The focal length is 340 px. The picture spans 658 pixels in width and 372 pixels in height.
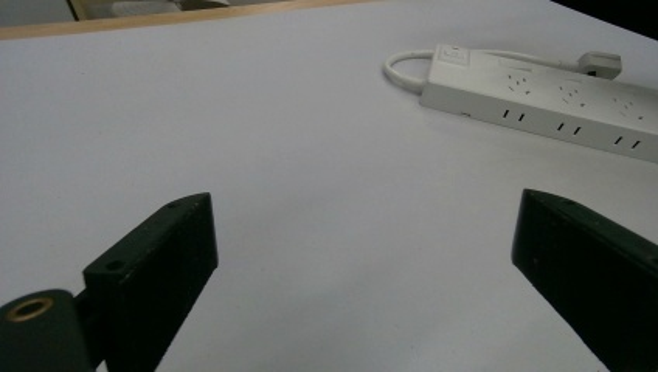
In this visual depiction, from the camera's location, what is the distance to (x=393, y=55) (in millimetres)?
353

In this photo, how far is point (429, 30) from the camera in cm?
43.2

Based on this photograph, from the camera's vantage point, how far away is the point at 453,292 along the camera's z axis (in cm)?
17.6

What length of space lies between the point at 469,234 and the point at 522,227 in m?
0.118

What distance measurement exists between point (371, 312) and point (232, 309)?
0.068m

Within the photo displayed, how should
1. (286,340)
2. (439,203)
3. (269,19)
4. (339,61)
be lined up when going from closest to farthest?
(286,340), (439,203), (339,61), (269,19)

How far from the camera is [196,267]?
0.084m

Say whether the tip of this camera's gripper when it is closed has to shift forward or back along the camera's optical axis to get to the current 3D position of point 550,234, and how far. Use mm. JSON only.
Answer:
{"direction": "back", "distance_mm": 32}

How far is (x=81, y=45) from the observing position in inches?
13.04

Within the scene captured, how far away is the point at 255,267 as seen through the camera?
17.8cm

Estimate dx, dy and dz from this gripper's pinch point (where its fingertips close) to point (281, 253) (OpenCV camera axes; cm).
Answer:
(-3.6, 2.9, 7.2)

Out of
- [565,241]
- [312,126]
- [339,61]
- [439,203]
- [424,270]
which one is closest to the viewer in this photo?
[565,241]

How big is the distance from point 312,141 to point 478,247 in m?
0.135

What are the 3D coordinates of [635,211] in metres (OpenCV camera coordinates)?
(0.210, 0.017, 0.230)

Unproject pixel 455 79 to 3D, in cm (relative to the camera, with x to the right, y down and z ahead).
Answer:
(10.9, -9.2, 29.0)

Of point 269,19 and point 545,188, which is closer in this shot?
point 545,188

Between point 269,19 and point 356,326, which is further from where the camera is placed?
point 269,19

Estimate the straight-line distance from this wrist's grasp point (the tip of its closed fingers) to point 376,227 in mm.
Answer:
93

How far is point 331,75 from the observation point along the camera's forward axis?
328 millimetres

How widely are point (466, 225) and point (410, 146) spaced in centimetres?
7.8

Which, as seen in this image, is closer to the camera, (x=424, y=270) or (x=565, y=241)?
(x=565, y=241)

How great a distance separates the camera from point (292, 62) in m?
0.339

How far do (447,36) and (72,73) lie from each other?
0.406 m

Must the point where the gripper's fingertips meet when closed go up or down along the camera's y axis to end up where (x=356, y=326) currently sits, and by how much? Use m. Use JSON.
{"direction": "down", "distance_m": 0.059}

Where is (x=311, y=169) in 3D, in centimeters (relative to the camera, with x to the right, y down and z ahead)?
(-1.2, -1.1, 23.3)

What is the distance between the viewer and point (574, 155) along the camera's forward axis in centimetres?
26.9

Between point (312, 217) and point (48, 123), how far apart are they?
0.694 ft
